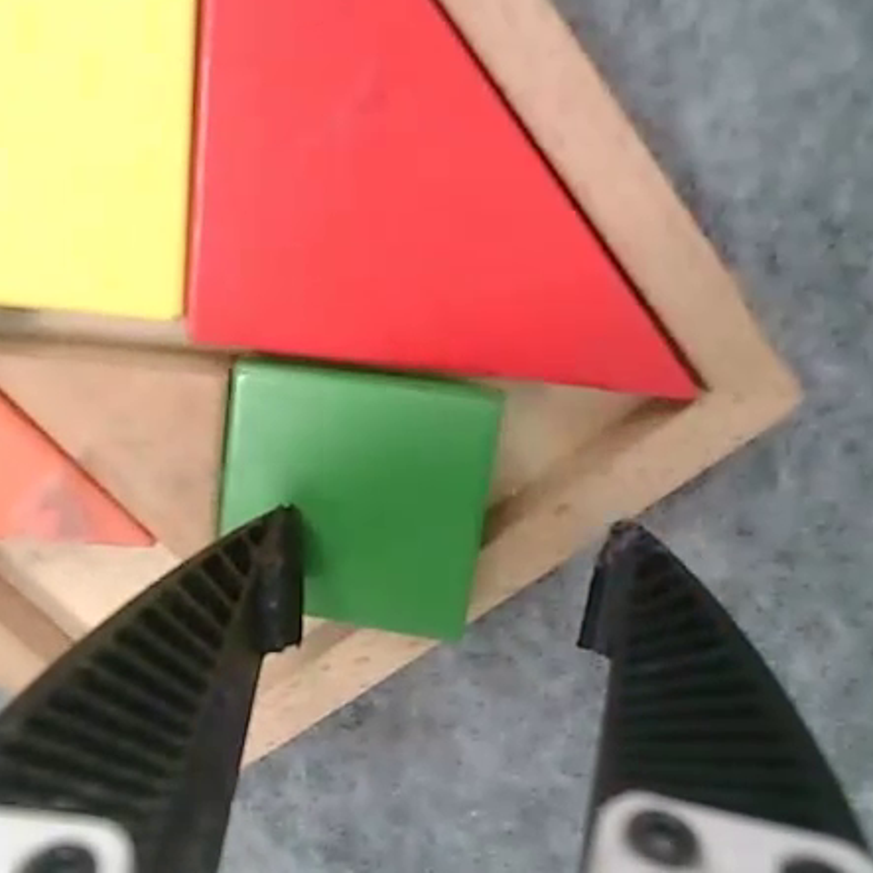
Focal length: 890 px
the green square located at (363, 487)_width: 3.7 cm
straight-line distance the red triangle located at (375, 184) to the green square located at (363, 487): 4.2 cm
